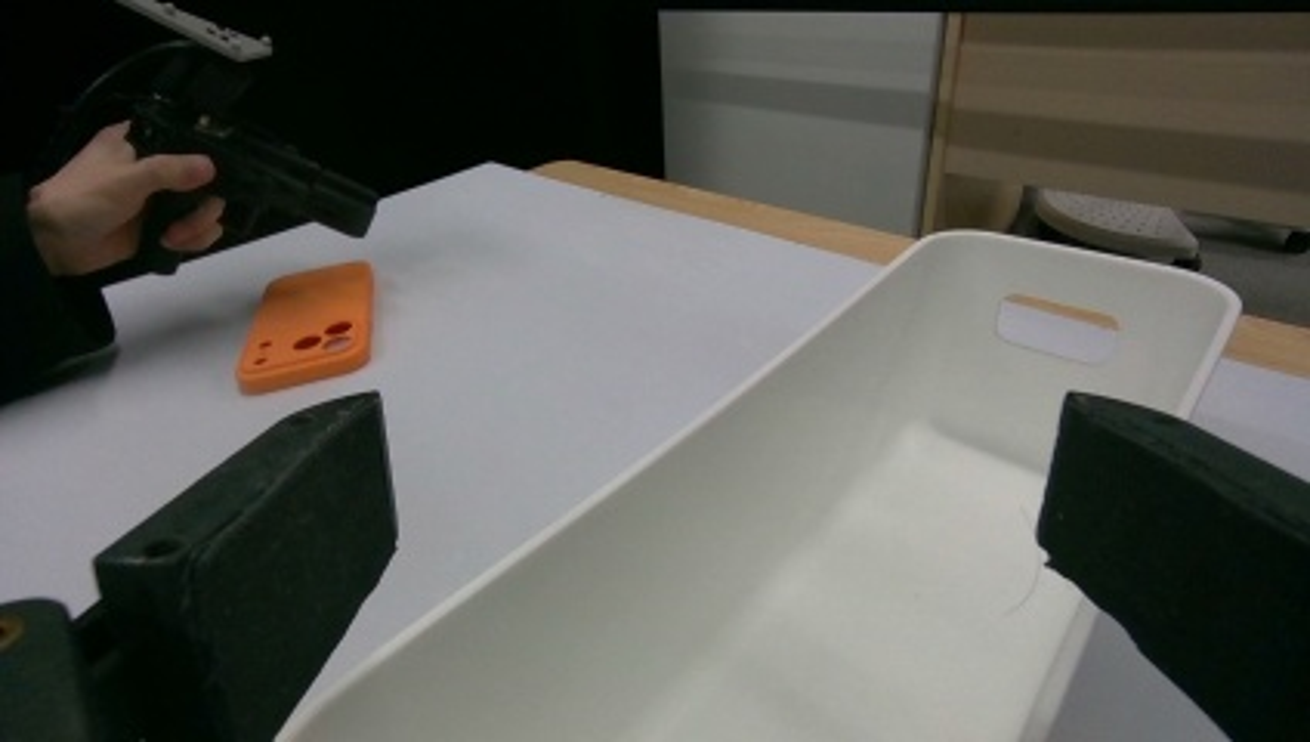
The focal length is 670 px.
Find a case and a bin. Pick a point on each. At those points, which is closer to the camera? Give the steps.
Case: at (310, 326), depth ~ 42.4 cm
Bin: at (956, 511), depth ~ 26.2 cm
Compare the depths: 26.2 < 42.4
Closer: bin
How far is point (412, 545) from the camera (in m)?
0.275
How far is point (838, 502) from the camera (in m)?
0.263
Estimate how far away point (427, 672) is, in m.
0.130
